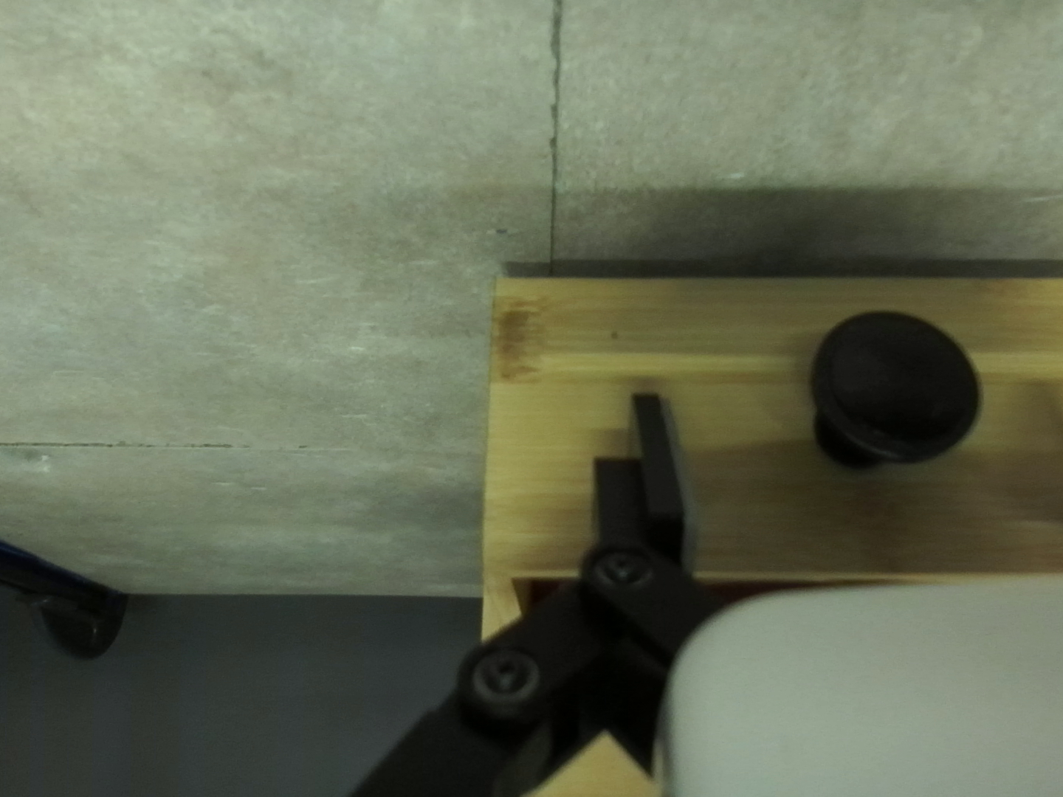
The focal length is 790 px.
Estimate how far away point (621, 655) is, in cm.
10.2
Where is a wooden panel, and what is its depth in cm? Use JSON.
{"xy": [732, 347], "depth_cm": 17.4}
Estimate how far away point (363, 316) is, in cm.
22.0
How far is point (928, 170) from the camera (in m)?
0.16
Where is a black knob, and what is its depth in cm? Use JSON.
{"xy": [893, 386], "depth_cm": 15.8}
